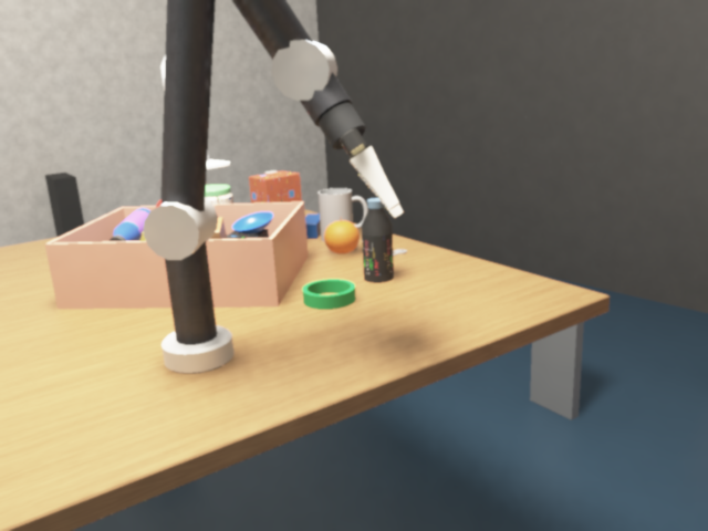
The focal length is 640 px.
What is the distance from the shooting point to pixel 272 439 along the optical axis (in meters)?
0.735

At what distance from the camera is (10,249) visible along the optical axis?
1.577 metres

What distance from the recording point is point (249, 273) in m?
1.086

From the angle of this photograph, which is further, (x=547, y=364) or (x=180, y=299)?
(x=547, y=364)

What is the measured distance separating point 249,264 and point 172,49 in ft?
1.346

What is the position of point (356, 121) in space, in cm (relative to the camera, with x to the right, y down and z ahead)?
(0.4, -18.3, 81.5)

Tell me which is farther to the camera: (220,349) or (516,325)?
(516,325)

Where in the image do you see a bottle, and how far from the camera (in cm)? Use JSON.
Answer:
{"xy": [377, 243], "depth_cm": 116.9}

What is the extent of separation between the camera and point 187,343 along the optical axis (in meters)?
0.874

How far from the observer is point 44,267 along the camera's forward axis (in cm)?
141.0

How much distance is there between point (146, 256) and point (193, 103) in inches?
15.58

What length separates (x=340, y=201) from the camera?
1453 millimetres

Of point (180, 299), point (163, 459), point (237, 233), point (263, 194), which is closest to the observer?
point (163, 459)

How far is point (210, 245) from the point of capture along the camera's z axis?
42.41 inches

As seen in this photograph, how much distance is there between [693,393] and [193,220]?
90.97 inches

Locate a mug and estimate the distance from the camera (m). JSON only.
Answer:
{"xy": [337, 207], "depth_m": 1.456}

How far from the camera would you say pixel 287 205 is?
134.7 centimetres

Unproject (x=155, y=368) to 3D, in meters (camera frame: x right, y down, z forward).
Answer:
(-0.274, 0.143, 0.890)

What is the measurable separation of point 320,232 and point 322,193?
0.103 metres
